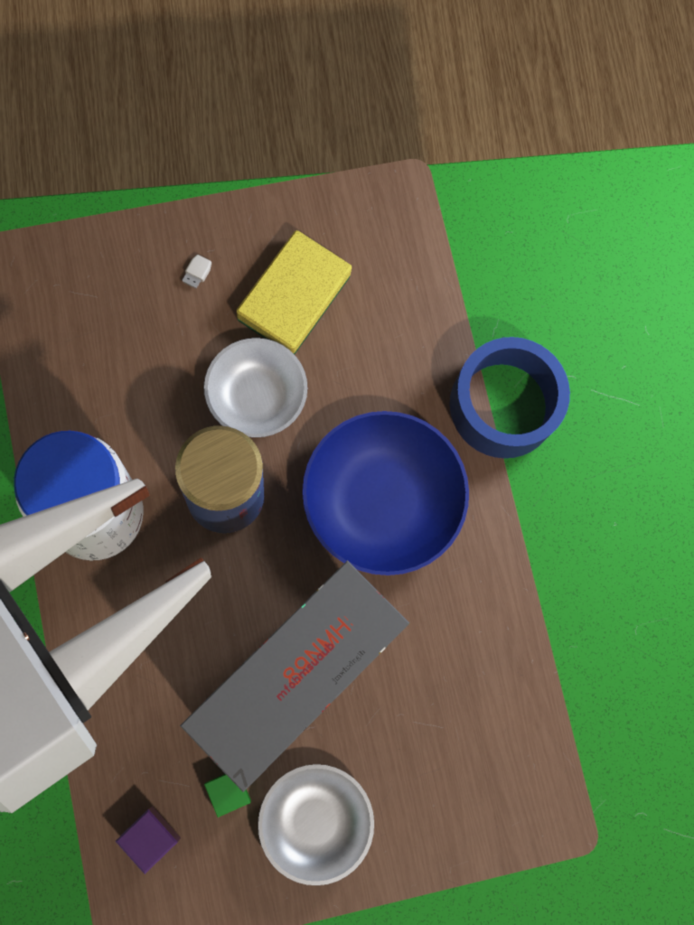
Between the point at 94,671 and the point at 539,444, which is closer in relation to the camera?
the point at 94,671

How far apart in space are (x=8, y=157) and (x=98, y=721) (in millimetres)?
1371

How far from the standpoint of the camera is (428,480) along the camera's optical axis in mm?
1006

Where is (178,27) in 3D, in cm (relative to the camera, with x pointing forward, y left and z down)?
(210.9, 30.5, -78.8)

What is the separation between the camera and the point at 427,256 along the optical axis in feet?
3.468

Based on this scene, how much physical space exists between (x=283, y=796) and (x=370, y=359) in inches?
14.94

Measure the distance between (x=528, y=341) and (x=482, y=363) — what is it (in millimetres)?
44

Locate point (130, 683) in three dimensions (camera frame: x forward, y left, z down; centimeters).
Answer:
(96.2, 17.9, 18.3)

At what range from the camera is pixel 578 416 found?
3.393ft

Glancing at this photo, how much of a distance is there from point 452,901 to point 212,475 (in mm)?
397

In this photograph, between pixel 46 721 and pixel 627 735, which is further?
pixel 627 735

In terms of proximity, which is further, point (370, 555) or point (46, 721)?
point (370, 555)

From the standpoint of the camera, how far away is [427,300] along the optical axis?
104.8 cm

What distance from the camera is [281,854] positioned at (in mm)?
930

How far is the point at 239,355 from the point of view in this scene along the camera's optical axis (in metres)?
1.012

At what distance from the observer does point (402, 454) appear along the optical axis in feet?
3.314

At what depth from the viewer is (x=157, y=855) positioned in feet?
2.961

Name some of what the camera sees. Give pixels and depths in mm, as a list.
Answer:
- bowl (315,825): 943 mm
